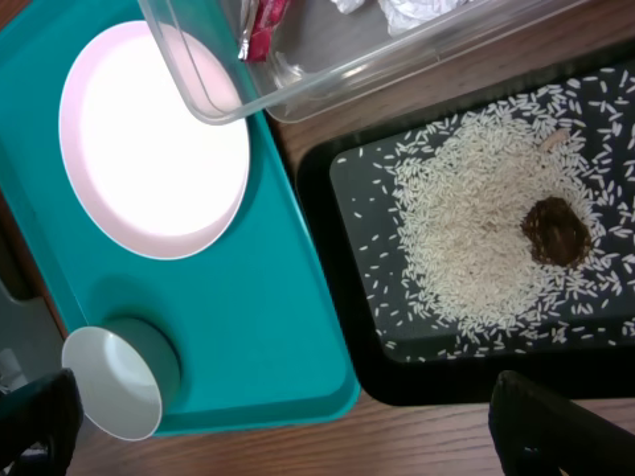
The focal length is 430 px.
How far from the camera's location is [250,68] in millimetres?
296

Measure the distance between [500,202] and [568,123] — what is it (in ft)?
0.185

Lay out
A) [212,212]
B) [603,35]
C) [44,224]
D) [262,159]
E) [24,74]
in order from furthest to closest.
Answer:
[44,224]
[24,74]
[212,212]
[262,159]
[603,35]

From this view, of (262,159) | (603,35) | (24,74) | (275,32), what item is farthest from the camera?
(24,74)

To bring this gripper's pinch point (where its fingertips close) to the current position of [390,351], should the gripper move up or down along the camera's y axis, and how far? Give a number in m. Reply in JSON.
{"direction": "down", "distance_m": 0.052}

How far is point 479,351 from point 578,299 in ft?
0.233

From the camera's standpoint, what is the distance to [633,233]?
0.260 metres

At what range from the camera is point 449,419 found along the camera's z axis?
337 mm

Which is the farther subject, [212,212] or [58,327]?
[58,327]

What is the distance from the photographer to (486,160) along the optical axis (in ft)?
0.895

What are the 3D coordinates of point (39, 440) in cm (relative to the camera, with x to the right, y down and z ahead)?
(-5.2, 3.8, 7.6)

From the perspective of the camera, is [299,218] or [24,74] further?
[24,74]

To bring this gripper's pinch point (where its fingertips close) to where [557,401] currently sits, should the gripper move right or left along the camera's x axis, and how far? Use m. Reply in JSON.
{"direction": "right", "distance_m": 0.050}

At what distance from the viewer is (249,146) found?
1.026 feet

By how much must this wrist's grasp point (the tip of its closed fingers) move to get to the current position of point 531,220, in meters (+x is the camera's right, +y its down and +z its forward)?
(0.134, -0.045, 0.171)

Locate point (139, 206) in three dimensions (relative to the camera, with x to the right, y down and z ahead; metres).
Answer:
(-0.157, -0.027, 0.367)

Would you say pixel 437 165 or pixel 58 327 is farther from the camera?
pixel 58 327

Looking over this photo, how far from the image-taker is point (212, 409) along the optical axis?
414 mm

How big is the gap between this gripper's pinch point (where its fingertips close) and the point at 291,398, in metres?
0.302

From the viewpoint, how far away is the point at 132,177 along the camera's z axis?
1.189ft

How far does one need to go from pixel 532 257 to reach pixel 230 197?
214 mm

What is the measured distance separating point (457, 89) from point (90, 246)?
1.161ft

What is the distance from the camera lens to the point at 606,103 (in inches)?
9.72

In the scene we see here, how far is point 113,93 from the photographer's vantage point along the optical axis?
34.5 centimetres

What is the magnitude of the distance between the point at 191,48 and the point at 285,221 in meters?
0.144

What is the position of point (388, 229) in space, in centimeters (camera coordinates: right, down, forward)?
(4.9, -0.6, 30.7)

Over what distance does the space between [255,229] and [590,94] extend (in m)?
0.233
